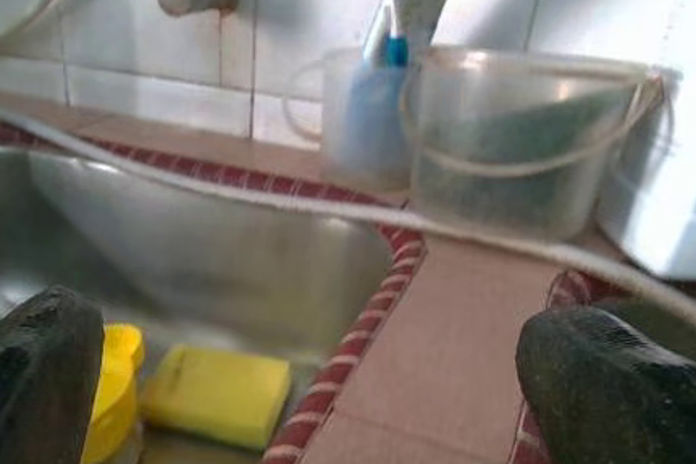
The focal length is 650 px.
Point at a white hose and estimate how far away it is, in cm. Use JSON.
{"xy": [566, 256], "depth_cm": 33.0}
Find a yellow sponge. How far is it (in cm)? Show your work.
Pixel: (210, 393)
Endpoints: (151, 378), (282, 407)
Apparent size = √((282 − 151)² + (407 − 378)²) = 134 px
Physical size ≈ 9.5 cm
Distance from the camera = focal length × physical size ÷ apparent size = 650 × 9.5 ÷ 134 = 46.1 cm
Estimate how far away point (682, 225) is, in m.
0.31
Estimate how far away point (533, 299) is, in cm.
30.6
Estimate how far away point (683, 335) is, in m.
0.32
